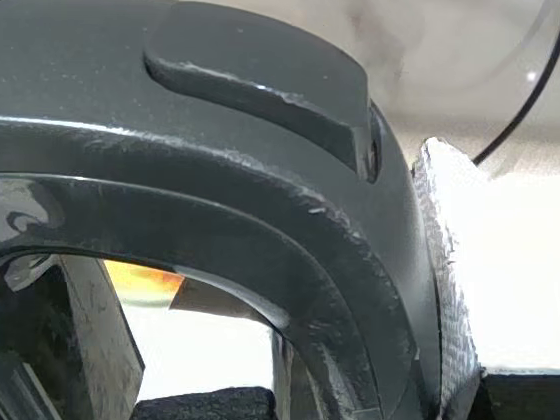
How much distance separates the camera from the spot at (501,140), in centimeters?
About 56.1 cm.
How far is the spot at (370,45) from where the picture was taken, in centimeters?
About 53.5 cm.
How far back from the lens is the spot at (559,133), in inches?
About 22.3 in.
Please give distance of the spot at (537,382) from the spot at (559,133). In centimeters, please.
About 54.1 cm.
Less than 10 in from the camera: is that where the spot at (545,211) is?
No.
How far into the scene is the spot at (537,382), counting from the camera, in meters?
About 0.078 m.
